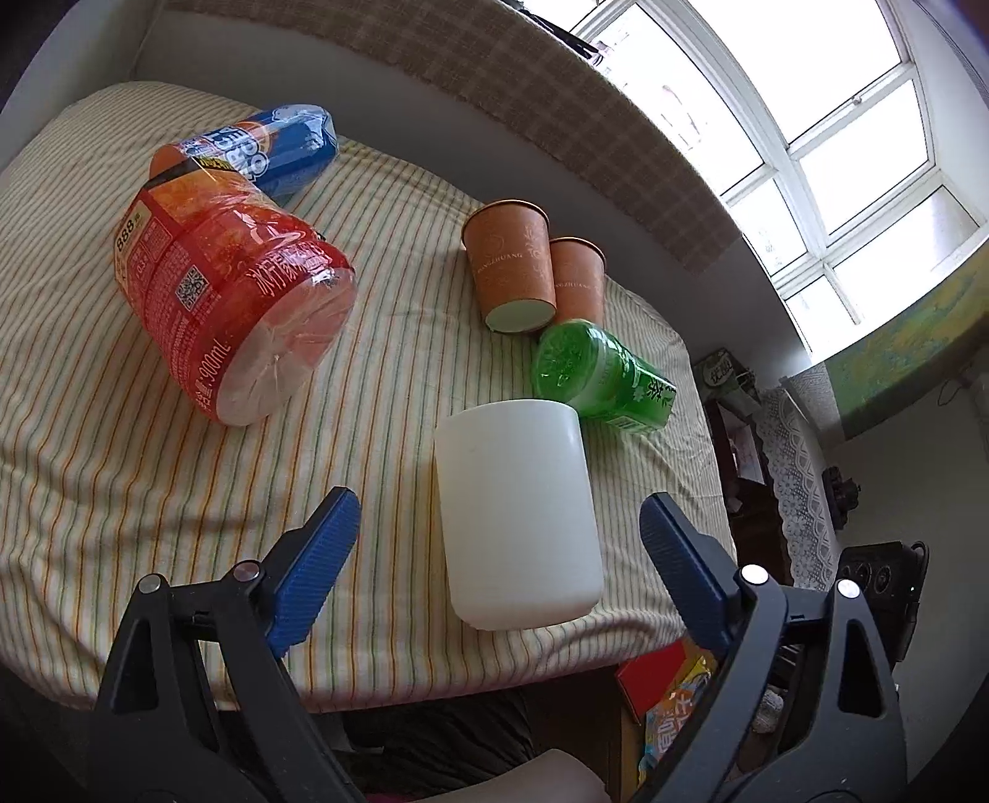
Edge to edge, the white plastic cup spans 6.6cm.
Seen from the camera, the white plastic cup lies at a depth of 14.1cm.
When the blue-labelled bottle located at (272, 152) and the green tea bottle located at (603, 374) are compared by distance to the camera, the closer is the blue-labelled bottle.
